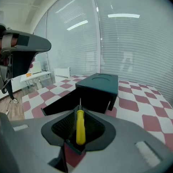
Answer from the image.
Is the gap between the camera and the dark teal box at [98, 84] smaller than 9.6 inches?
Yep.
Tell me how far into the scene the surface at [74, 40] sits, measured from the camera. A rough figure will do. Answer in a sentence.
I'd say 20 inches.
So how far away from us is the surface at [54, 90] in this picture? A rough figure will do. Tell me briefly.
11 inches.
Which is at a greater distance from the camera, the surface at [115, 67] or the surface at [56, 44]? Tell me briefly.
The surface at [56, 44], by depth.
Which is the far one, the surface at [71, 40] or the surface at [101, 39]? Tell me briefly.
the surface at [71, 40]
